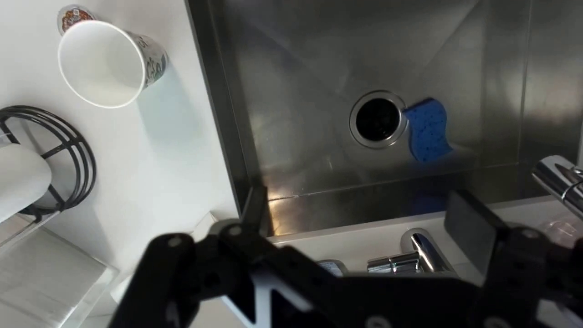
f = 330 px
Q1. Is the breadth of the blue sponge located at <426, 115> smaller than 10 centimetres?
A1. yep

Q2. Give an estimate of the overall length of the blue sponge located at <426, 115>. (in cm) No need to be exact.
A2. 12 centimetres

